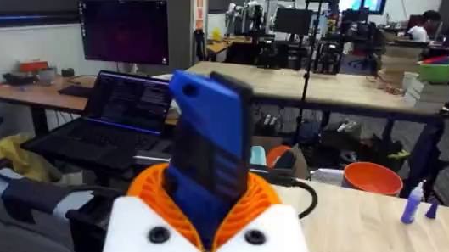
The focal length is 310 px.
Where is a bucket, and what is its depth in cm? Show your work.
Pixel: (368, 177)
Opposite edges: (344, 172), (402, 183)
Apparent size = √((402 - 344)² + (183 - 172)²) = 59 px
Real size ≈ 16.6 cm
Depth = focal length × real size / apparent size = 310 × 16.6 / 59 = 87.2 cm
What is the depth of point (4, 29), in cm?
174.4
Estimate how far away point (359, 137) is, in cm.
228.1
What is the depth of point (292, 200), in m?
0.745
